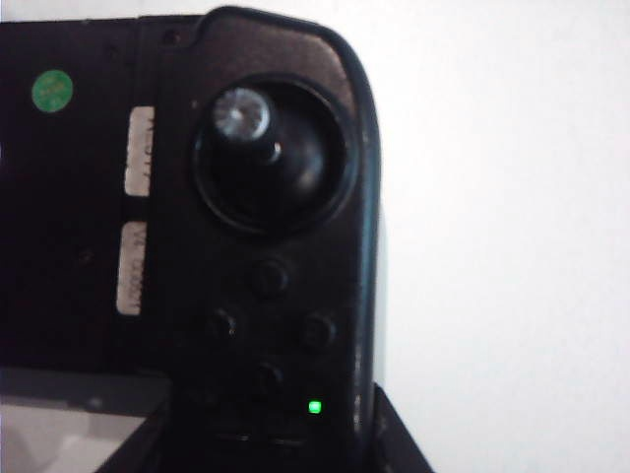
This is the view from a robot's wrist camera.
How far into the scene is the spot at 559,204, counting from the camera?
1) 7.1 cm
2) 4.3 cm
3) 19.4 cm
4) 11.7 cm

4) 11.7 cm

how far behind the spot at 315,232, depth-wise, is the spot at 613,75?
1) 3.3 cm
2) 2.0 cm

1) 3.3 cm

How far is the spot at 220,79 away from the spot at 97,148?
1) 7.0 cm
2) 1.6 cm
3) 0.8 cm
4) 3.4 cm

4) 3.4 cm

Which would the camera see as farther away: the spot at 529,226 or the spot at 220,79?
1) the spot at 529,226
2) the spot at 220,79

1) the spot at 529,226

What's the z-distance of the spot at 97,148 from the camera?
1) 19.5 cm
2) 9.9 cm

2) 9.9 cm

